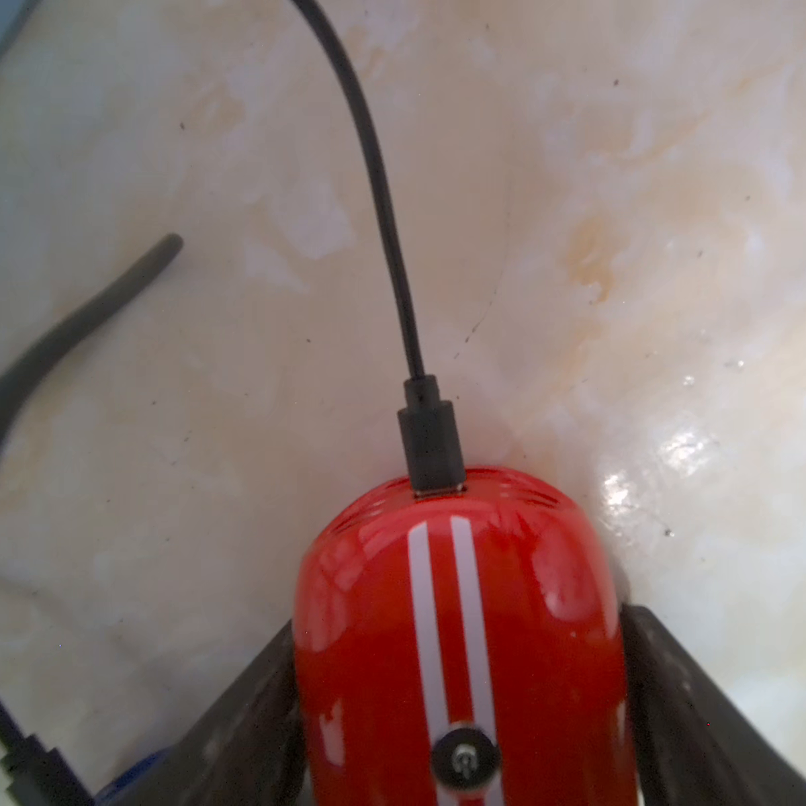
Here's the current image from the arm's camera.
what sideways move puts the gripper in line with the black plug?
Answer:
Roughly 0.2 inches left for the black plug.
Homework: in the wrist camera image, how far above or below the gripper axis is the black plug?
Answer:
Approximately 1.7 inches up.
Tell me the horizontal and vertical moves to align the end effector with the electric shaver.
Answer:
0.0 inches left and 1.1 inches up in the tool frame.
